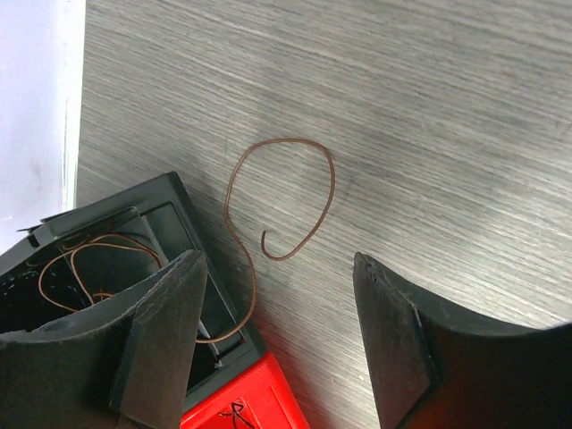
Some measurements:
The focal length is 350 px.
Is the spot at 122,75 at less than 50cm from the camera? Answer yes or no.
Yes
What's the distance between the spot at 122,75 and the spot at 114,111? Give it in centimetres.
Close to 2.5cm.
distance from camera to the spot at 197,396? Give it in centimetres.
Around 19.0cm.
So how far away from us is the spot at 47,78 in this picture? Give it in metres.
I'd estimate 0.272m.
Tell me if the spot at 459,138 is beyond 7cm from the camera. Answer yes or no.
Yes
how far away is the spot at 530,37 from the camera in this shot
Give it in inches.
5.5in or so.
